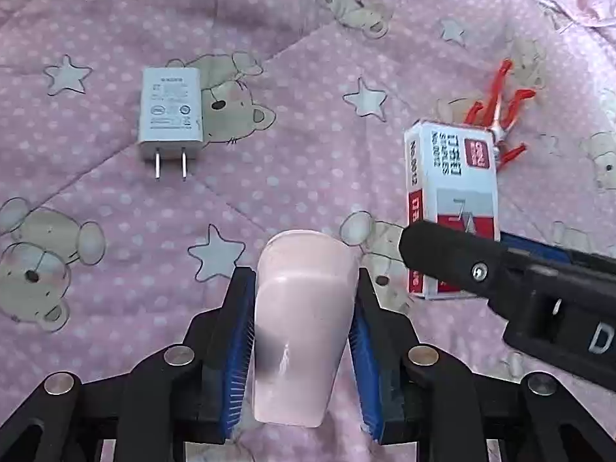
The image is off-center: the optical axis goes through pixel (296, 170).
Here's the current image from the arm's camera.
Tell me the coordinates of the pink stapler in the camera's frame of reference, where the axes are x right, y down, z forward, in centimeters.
(0.0, 4.0, 9.2)
